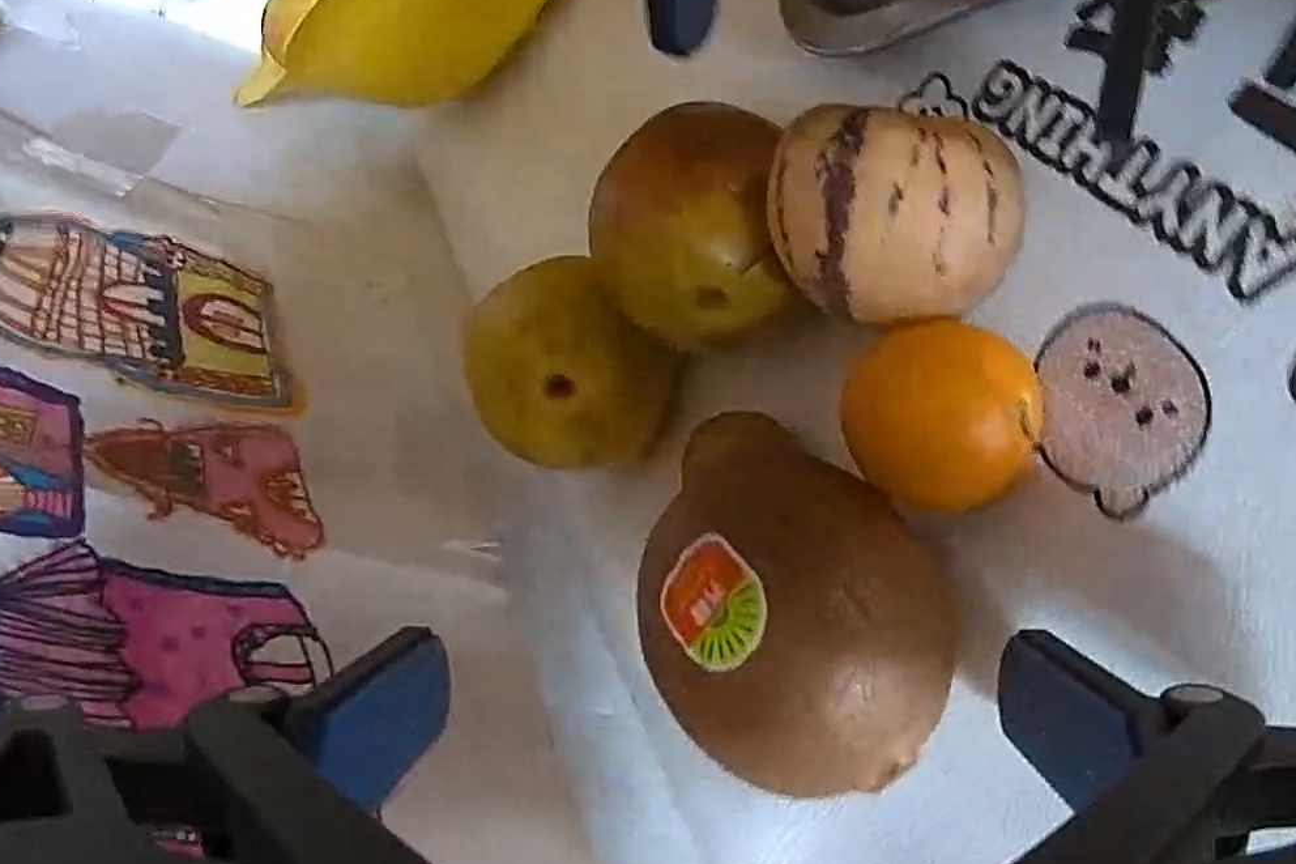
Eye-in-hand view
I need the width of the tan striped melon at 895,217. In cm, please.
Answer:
It's about 4.5 centimetres across.
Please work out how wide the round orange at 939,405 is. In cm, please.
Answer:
Around 3.4 centimetres across.
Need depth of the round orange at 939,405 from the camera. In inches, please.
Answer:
Looks like 6.1 inches.
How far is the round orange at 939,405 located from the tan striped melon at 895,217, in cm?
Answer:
About 3.2 centimetres, straight-line.
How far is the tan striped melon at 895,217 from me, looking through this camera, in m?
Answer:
0.155 metres from the camera.
